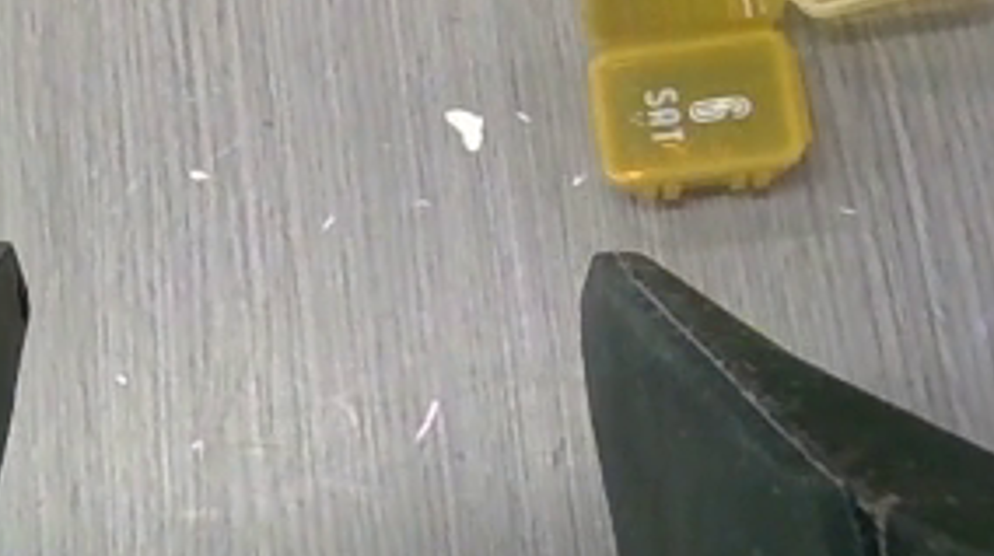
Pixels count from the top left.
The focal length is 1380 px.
How far back from the lens is the yellow pill box near <705, 110> in cm?
27.3
Across, is the yellow pill box near <705, 110> bigger than 3cm?
Yes
